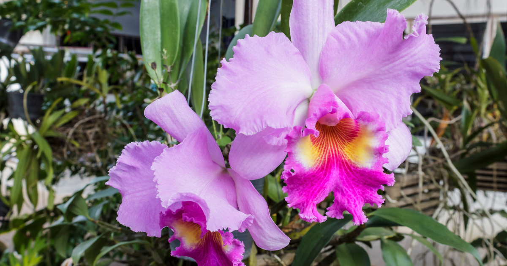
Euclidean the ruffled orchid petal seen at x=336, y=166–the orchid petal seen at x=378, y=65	2.6in
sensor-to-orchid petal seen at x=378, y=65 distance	9.0in
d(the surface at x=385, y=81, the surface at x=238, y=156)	3.9in
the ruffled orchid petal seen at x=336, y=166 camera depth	8.8in
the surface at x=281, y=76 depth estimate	8.9in
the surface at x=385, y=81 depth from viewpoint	9.0in
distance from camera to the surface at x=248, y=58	8.5in
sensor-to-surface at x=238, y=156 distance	9.3in
